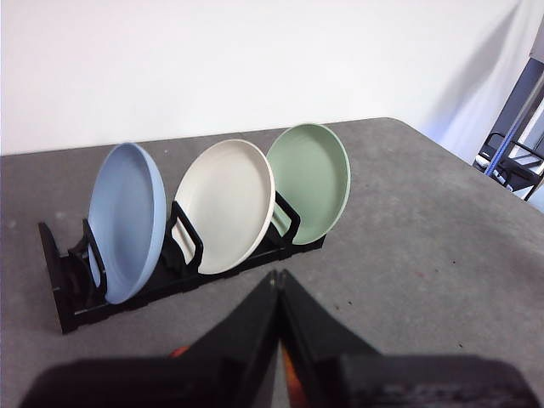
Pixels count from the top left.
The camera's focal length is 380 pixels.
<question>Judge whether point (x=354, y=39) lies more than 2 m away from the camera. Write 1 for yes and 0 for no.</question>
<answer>0</answer>
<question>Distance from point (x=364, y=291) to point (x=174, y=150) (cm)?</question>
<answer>Roughly 49.1 cm.</answer>
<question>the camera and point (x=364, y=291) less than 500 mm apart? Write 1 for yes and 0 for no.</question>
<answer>0</answer>
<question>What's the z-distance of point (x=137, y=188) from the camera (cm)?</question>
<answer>The camera is 50.5 cm from point (x=137, y=188).</answer>
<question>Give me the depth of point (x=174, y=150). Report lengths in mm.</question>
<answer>Roughly 828 mm.</answer>
